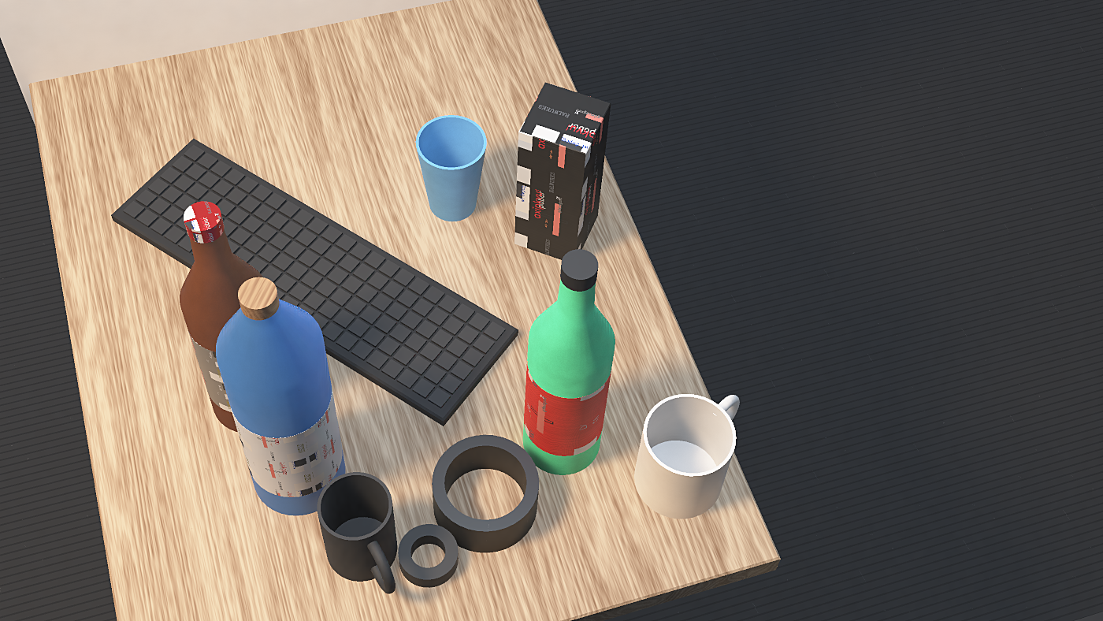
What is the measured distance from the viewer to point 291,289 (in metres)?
1.46

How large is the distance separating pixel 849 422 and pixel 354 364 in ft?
4.08

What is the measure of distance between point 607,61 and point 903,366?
2.842ft

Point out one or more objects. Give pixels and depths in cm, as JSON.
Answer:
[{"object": "bottle", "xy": [280, 398], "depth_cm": 115.6}, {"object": "mug", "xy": [358, 516], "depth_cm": 133.5}]

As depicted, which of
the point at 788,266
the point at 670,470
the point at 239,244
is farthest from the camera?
the point at 788,266

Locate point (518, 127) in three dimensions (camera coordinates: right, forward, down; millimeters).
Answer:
(-38, 1612, -208)

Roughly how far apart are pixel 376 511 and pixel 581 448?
19.9 cm

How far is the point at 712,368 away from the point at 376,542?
4.308 ft

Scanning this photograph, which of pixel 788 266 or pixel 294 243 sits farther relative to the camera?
pixel 788 266

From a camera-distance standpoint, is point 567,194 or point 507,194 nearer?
point 567,194

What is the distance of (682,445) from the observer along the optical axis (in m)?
1.39

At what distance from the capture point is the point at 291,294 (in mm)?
1454

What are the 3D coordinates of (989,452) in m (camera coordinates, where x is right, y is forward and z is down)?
(0.744, 2.411, 0.241)

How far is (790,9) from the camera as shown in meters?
2.97

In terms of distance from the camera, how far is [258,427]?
119.7cm

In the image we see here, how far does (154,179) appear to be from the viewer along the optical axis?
153.1 cm

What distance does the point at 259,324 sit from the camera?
111.2 cm

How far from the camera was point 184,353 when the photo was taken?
4.693ft
